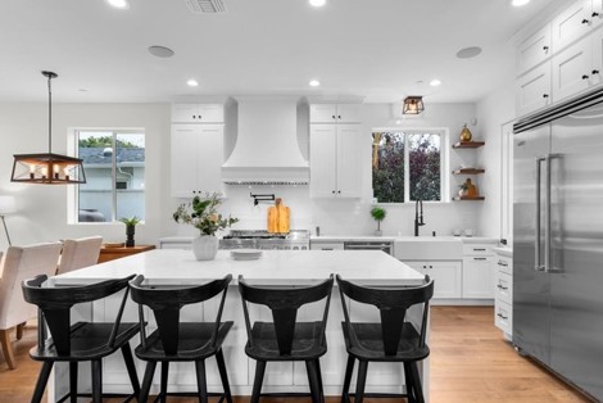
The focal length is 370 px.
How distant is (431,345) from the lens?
11.2 feet

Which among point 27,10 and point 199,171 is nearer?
point 27,10

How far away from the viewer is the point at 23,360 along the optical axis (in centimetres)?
317

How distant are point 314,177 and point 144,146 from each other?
2.67m

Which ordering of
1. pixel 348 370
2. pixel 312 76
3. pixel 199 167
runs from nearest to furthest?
pixel 348 370, pixel 312 76, pixel 199 167

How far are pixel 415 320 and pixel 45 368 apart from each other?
6.60 feet

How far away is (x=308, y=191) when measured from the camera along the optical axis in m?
5.48

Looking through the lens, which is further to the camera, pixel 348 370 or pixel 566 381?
pixel 566 381

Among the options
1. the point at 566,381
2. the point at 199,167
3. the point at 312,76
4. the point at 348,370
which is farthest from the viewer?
the point at 199,167

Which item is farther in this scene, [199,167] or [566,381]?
[199,167]

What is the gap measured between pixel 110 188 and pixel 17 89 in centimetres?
168

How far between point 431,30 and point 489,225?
2948 millimetres

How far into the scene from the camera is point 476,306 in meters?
4.80

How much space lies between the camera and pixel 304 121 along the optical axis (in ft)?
17.6

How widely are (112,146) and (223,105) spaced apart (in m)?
1.99

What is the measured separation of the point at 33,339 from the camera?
3.68 metres

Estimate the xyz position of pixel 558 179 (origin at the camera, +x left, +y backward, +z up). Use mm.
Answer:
(-1855, -2633, 160)

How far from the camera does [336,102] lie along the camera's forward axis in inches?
206

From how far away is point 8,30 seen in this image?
3.33 meters

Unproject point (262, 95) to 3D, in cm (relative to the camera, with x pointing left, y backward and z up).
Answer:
(53, -514, 144)

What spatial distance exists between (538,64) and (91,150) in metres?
5.87

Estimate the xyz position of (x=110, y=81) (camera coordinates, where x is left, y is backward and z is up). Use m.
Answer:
(2.33, -4.66, 1.47)

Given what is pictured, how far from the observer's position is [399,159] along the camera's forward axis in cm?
567
